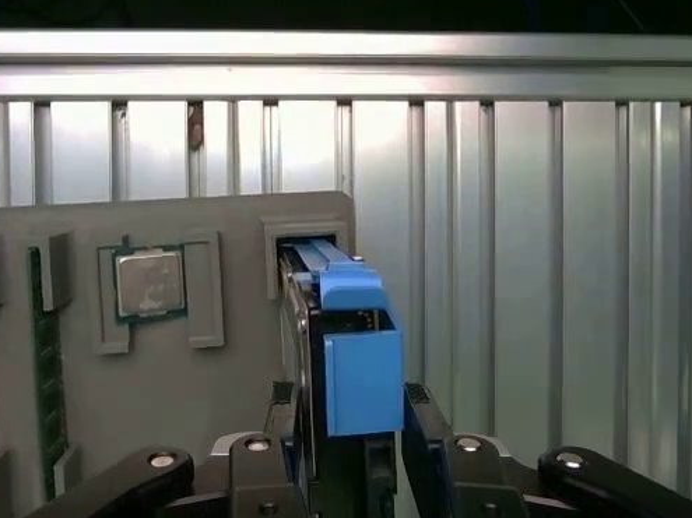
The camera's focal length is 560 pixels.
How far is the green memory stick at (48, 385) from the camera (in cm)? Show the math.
Real span ≈ 10.7 cm
Edges: (36, 247), (55, 464)
Apparent span = sqrt((55 - 36)^2 + (464 - 247)^2) = 218 px
Distance = focal length * real span / apparent span = 560 * 10.7 / 218 = 27.5 cm
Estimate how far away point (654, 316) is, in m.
0.31
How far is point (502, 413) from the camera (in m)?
0.31
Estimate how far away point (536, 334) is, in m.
0.31
